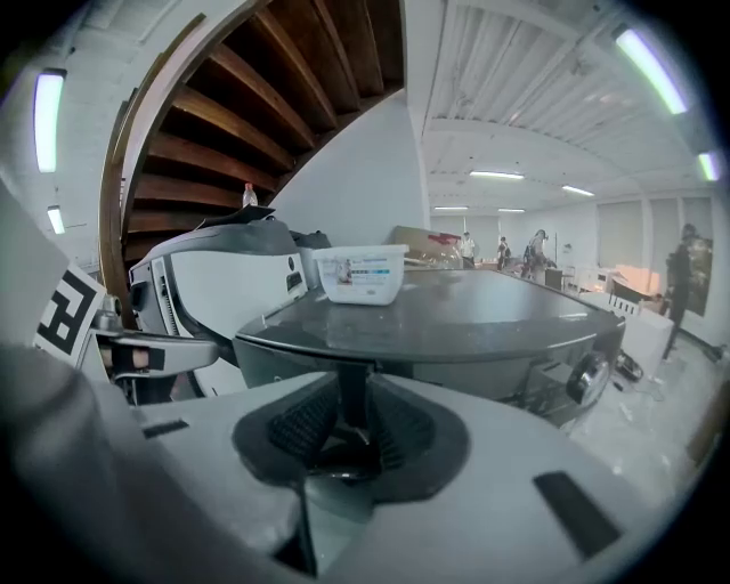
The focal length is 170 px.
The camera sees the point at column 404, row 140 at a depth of 121.1 centimeters.
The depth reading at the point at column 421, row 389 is 7.5 centimeters.
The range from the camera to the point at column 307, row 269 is 102.9 centimeters.
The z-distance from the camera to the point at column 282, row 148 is 110.8 centimeters.
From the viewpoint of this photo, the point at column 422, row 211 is 138.4 centimeters away.
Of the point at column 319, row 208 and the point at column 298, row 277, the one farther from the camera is the point at column 319, row 208.
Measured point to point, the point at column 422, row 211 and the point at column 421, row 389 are 160.7 centimeters apart.
